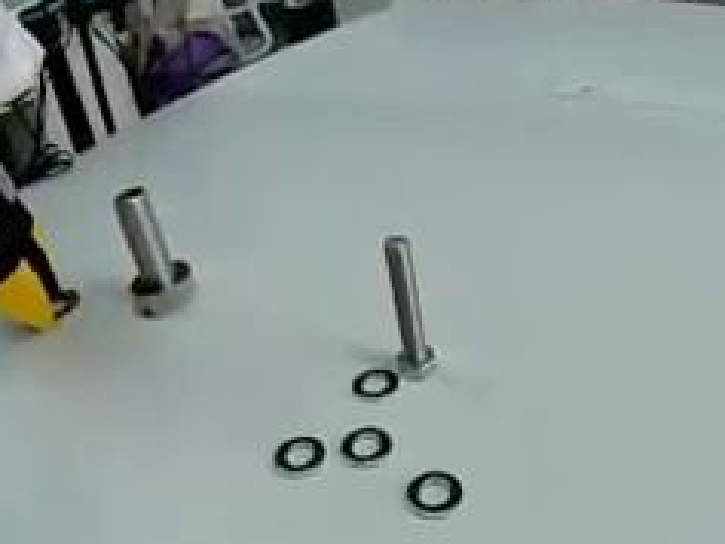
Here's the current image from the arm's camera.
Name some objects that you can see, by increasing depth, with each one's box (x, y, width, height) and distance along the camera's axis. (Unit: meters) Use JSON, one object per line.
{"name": "black washer", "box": [404, 471, 61, 49], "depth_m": 0.220}
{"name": "black washer", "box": [340, 425, 52, 43], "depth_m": 0.243}
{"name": "black washer", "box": [275, 434, 52, 43], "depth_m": 0.246}
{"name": "silver metal bolt", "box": [385, 235, 49, 144], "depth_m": 0.267}

